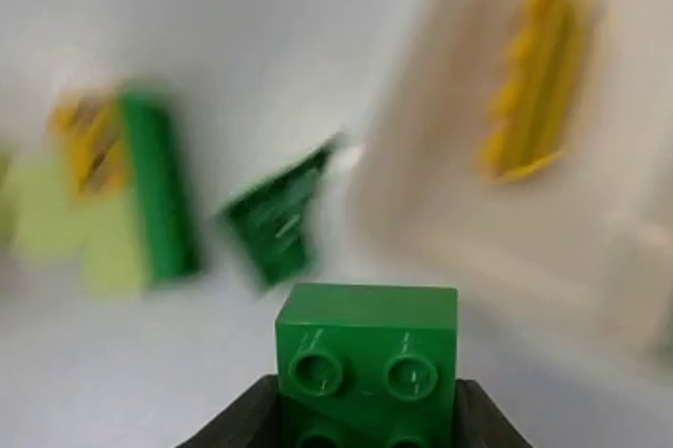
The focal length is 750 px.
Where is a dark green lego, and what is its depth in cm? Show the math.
Location: (366, 354)
Edges: (279, 378), (453, 384)
Size in pixels = sqrt((453 - 279)**2 + (384 - 378)**2) = 174 px
Real size ~ 3.2 cm
Distance = focal length * real size / size in pixels = 750 * 3.2 / 174 = 13.8 cm
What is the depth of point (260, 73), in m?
0.258
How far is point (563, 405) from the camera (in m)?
0.266
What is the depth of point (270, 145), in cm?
26.1
